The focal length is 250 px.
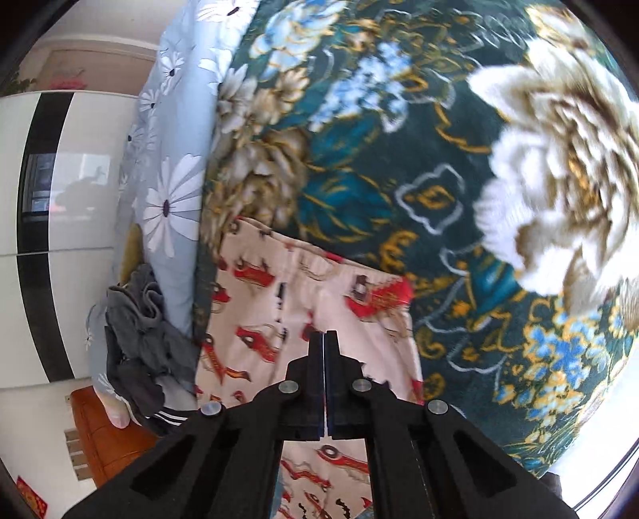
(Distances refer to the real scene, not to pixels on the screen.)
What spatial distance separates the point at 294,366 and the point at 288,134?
25.6cm

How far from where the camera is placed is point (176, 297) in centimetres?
40.2

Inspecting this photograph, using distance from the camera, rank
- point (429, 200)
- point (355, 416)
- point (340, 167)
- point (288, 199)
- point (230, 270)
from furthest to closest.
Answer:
point (230, 270) > point (288, 199) > point (340, 167) > point (429, 200) > point (355, 416)

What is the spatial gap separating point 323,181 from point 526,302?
208 mm

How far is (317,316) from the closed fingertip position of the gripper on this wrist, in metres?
0.088

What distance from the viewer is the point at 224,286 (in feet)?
1.104

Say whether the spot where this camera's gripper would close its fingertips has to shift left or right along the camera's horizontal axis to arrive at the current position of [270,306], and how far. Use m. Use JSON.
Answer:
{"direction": "left", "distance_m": 0.054}

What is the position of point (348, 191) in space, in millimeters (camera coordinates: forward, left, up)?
(212, -25, 74)

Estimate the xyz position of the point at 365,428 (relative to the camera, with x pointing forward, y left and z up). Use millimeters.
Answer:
(65, -14, -49)

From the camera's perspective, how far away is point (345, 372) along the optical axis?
0.291ft

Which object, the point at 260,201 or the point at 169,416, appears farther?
the point at 169,416

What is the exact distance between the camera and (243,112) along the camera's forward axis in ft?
1.004

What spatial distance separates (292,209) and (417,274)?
0.146m

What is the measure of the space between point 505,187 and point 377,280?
0.125 meters

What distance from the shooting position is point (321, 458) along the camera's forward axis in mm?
254

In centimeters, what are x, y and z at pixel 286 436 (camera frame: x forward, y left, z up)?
(6.5, 1.1, -5.2)

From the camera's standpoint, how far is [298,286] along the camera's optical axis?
231mm

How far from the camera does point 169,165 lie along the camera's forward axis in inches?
13.53

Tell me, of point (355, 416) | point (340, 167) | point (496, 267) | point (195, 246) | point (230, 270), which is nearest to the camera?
point (355, 416)

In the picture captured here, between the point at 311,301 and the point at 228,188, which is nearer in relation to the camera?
the point at 311,301

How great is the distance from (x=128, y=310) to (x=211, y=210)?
27.6 cm

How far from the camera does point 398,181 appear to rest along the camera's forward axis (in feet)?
0.602

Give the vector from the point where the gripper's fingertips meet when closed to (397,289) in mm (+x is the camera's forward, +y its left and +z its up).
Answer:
(49, -57, 24)

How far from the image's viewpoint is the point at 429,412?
6.1cm

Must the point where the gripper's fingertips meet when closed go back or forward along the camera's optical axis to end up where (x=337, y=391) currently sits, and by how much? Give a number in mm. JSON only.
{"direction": "back", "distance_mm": 50}

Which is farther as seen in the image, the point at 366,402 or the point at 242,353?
the point at 242,353

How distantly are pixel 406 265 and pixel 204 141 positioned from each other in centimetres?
37.5
